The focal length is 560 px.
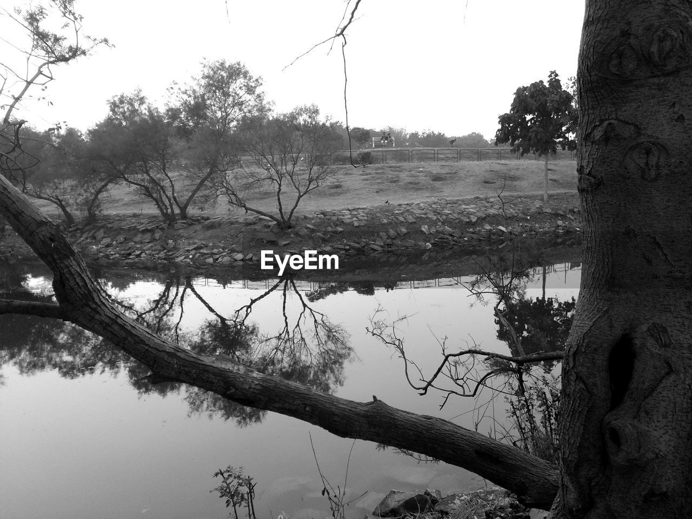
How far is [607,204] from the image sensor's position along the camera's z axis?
1776mm

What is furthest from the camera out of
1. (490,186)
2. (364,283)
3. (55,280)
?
(490,186)

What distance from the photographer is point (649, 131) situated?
1689 millimetres

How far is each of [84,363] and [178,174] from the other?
20648 millimetres

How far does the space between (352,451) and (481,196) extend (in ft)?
68.1

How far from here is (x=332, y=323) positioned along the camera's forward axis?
10.3m

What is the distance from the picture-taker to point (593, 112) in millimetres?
1803

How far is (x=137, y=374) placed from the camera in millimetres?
8180

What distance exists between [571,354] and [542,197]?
25.5 metres

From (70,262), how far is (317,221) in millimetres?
18165

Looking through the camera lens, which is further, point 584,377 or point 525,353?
point 525,353

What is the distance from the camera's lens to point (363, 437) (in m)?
2.40

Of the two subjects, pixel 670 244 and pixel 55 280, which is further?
pixel 55 280

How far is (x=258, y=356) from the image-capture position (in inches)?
336

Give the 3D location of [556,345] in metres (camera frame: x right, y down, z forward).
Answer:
(2.99, 1.22, 7.99)

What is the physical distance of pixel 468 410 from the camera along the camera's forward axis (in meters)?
6.19

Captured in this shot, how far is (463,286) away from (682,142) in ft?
34.4

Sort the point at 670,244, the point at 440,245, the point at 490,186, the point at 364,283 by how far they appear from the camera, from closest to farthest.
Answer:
the point at 670,244 < the point at 364,283 < the point at 440,245 < the point at 490,186

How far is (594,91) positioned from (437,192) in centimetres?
2493

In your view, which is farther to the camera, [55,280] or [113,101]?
[113,101]

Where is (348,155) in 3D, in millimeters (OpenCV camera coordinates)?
(125, -5308, 28828)

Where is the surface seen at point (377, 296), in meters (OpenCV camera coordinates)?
(0.71, 0.84, 12.68)

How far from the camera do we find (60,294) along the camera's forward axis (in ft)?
7.91
